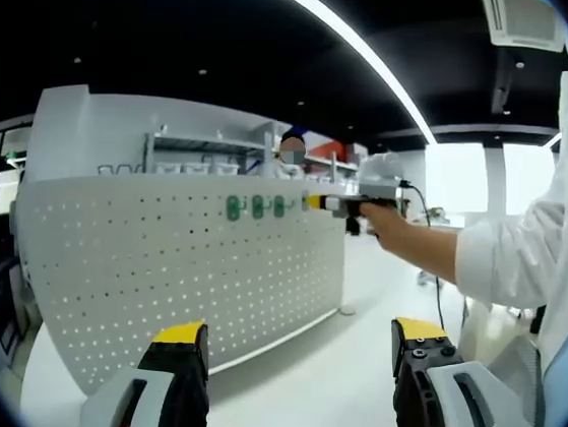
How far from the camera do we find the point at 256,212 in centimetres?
40.0

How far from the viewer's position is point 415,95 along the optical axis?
287.3cm

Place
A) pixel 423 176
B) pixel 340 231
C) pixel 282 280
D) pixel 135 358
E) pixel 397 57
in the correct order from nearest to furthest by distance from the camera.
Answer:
pixel 135 358 → pixel 282 280 → pixel 340 231 → pixel 397 57 → pixel 423 176

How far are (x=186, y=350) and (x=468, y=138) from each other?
609.0 centimetres

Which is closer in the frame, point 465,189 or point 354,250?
point 354,250

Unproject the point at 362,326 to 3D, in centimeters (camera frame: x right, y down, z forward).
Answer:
(20.4, 29.9, 48.8)

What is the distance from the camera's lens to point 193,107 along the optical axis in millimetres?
2590

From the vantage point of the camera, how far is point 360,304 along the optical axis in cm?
61.9

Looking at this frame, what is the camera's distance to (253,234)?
397 millimetres

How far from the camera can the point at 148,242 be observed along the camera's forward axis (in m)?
0.272

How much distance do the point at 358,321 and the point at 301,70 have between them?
293.1 centimetres

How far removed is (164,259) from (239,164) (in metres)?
3.019

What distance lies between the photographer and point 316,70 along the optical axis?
2443mm

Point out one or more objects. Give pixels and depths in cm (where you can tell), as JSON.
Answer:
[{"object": "white table", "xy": [303, 402], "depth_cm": 25.7}, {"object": "white sleeve", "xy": [538, 249]}, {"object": "white pegboard mounting plate", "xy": [172, 269], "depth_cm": 29.5}]

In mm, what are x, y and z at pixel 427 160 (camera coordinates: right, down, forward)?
(3582, -1398, 4470)

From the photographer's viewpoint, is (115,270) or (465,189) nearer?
(115,270)

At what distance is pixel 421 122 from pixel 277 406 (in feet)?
14.801

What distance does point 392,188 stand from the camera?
303mm
